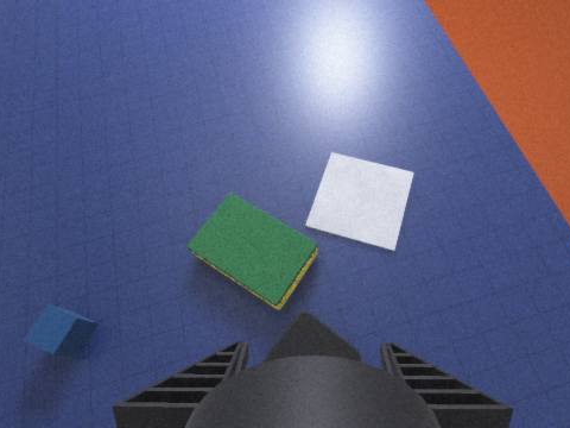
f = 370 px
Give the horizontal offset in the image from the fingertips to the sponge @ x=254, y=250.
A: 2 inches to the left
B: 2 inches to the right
A
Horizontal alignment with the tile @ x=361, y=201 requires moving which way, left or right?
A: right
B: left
A
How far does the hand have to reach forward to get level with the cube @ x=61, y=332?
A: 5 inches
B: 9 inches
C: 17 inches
A
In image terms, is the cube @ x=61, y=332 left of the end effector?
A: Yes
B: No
A
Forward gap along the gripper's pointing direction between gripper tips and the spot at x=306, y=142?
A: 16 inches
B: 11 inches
B
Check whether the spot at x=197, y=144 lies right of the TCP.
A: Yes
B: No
B
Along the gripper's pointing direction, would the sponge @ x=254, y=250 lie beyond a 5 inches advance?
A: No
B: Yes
B
